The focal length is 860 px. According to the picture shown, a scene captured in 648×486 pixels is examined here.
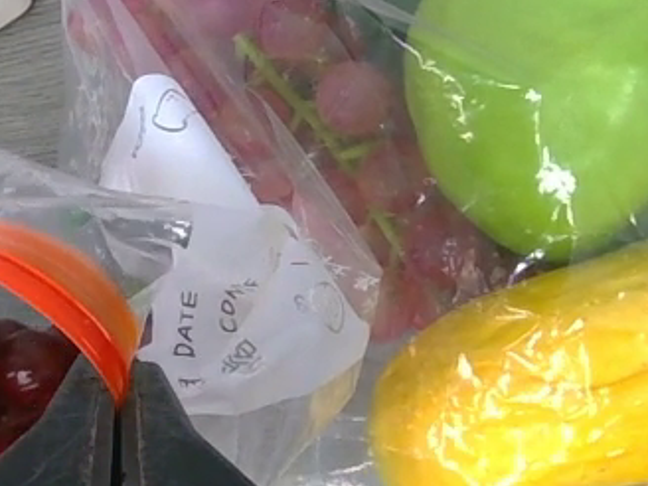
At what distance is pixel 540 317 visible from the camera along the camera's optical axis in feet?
0.595

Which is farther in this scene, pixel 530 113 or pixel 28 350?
pixel 28 350

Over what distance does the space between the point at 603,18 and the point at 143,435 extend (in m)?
0.123

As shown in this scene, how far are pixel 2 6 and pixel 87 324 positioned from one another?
0.202 metres

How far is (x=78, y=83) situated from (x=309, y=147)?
117 mm

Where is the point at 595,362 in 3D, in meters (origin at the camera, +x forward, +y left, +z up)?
(0.177, -0.050, -0.023)

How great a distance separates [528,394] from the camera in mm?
180

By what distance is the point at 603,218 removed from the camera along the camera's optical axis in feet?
0.598

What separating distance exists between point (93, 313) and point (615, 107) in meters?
0.107

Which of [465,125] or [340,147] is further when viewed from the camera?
[340,147]

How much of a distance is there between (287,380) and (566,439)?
0.058m

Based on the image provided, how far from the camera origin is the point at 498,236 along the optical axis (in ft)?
0.637

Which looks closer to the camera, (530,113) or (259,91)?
(530,113)

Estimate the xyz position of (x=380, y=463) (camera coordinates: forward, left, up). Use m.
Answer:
(0.194, -0.012, -0.049)

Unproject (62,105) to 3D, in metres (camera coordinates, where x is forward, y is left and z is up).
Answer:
(0.303, 0.095, 0.051)

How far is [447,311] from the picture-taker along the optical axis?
0.198 m

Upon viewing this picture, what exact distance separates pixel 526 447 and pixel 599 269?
3.8 centimetres

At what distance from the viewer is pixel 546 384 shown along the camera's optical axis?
179 millimetres

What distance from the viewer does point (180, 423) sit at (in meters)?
0.108

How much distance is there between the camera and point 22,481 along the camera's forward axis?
8.5 centimetres

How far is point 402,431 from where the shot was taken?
0.189 m
